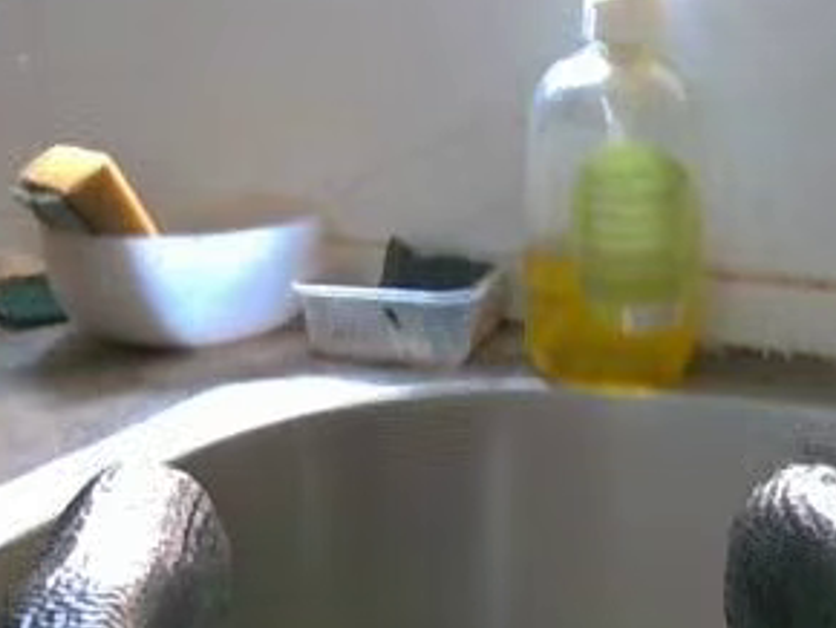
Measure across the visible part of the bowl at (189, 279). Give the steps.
Real size ≈ 11.3 cm
Opposite edges: (54, 289), (310, 272)
Size in the image = sqrt((310 - 54)^2 + (289 - 272)^2) = 257 px
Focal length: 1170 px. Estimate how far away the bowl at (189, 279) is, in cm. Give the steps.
Depth = focal length * real size / size in the image = 1170 * 11.3 / 257 = 51.4 cm
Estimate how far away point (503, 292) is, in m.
0.508
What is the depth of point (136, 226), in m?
0.488
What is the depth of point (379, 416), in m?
0.443
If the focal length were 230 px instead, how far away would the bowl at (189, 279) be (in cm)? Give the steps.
Depth = focal length * real size / size in the image = 230 * 11.3 / 257 = 10.1 cm
